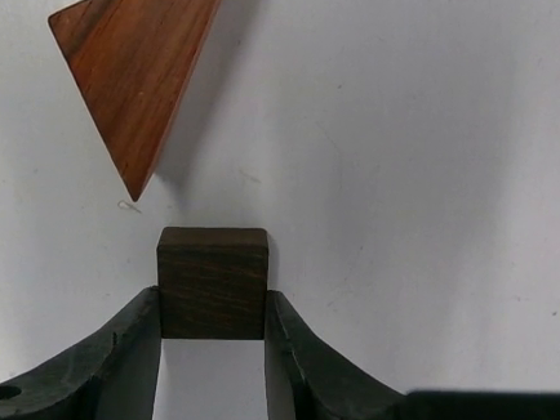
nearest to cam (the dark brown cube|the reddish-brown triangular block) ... the reddish-brown triangular block
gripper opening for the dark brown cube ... 30 mm
